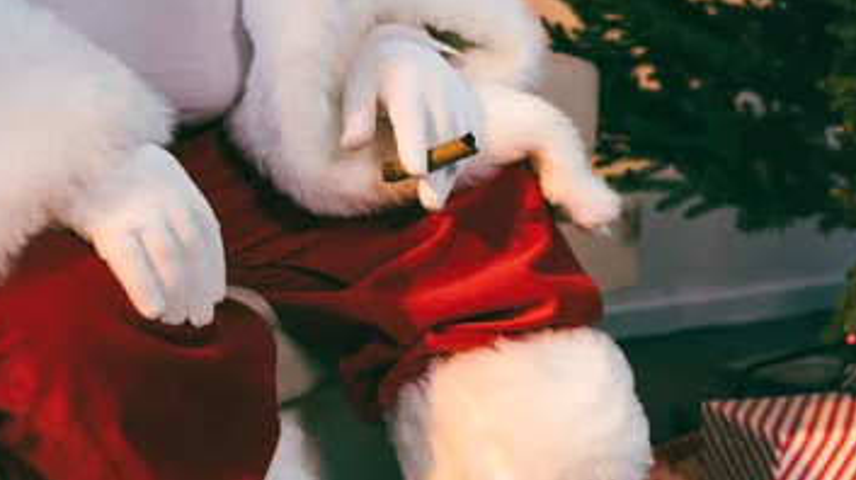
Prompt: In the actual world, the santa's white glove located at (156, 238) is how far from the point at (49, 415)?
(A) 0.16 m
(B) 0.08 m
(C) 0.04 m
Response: A

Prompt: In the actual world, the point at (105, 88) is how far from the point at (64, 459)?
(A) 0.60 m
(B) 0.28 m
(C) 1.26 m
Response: B

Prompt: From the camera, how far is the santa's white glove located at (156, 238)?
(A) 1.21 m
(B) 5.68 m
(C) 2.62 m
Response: A

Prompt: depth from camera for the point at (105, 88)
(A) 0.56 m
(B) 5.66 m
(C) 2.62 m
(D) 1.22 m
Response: D

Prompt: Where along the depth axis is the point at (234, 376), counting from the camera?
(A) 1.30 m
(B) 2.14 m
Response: A

